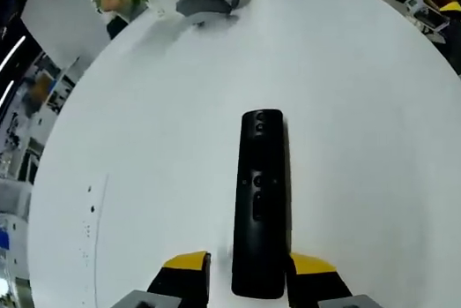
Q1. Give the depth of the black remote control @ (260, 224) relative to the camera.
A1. 112 millimeters

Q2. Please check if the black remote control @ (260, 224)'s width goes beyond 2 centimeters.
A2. yep

